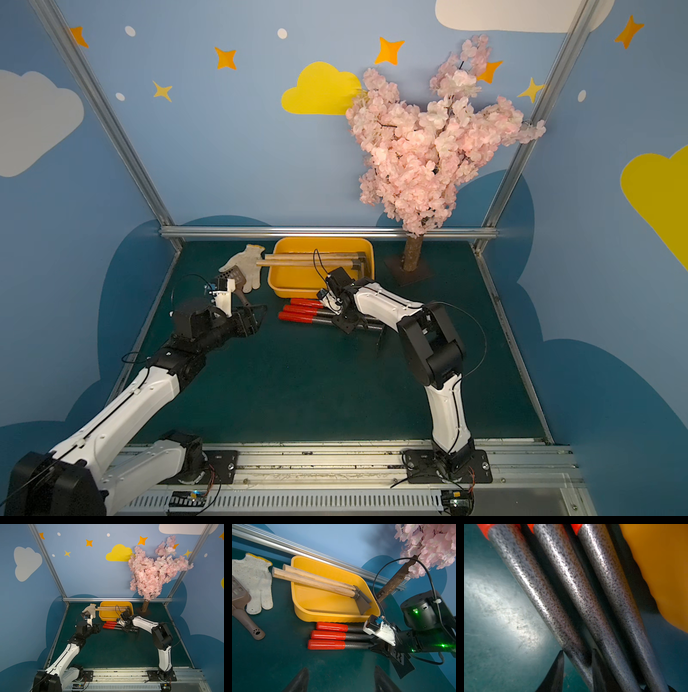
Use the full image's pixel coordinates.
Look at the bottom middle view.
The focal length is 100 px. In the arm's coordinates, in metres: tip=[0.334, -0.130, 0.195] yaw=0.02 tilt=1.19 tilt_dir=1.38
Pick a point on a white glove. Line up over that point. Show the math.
White glove: pixel (253, 577)
Spot straight below the gripper: (304, 683)
Gap right in the image ≈ -0.204 m
Gap up in the image ≈ 0.237 m
Image right, in the arm's axes = (cos(yaw), sin(yaw)) = (cos(0.02), sin(0.02)) = (1.000, 0.020)
Image up, in the arm's axes = (-sin(yaw), cos(yaw)) = (-0.020, 1.000)
Move = gap right × image right + gap up × image up = -0.204 × (1.000, 0.020) + 0.237 × (-0.020, 1.000) = (-0.209, 0.233) m
Target = tip + move = (0.334, -0.130) + (-0.209, 0.233) = (0.125, 0.103) m
Distance to move = √((-0.209)² + 0.233²) = 0.313 m
Lined up before the move (within 0.02 m)? 0.313 ≥ 0.02, so no
